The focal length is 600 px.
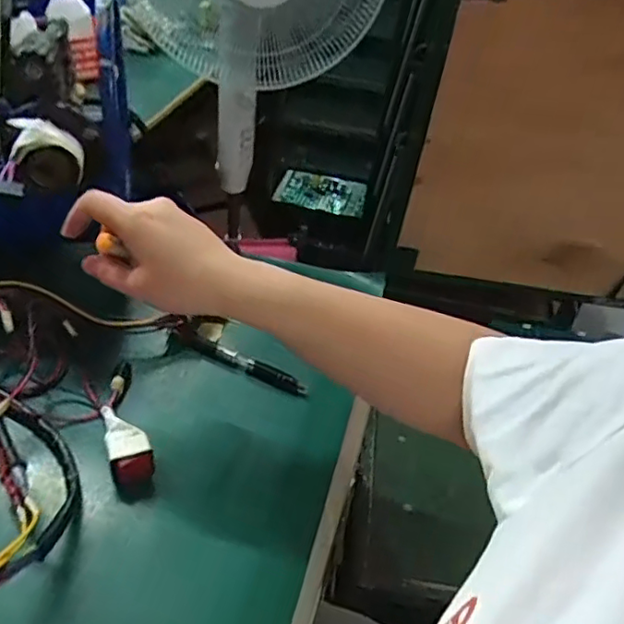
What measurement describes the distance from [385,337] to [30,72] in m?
0.355

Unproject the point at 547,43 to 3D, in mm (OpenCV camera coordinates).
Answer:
(256, -291, 655)

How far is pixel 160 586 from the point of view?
413mm

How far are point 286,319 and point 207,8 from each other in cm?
90.2

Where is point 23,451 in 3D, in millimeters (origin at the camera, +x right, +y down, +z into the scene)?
(-223, 108, 467)

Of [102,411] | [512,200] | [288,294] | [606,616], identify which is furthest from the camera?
[512,200]

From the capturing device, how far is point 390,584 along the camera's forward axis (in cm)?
74.0

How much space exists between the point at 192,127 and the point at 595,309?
1.021 metres

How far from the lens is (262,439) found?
517mm

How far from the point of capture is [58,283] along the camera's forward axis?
2.013 feet

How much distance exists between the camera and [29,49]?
48.4cm

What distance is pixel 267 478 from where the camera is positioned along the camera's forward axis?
0.499 m

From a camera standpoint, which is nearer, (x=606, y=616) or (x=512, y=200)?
(x=606, y=616)

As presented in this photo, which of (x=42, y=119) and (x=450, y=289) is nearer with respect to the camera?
(x=42, y=119)

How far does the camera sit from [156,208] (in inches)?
16.64

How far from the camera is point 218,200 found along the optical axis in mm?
1333

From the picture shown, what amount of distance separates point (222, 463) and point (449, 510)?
439 millimetres

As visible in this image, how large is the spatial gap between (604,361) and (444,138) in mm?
533

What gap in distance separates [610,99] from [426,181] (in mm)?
249

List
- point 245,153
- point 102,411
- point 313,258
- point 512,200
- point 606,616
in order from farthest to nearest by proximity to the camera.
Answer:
1. point 313,258
2. point 245,153
3. point 512,200
4. point 102,411
5. point 606,616

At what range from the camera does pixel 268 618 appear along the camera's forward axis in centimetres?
41.5

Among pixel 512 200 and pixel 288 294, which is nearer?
pixel 288 294

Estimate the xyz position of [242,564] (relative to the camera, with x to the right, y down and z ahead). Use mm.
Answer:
(-50, 181, 434)
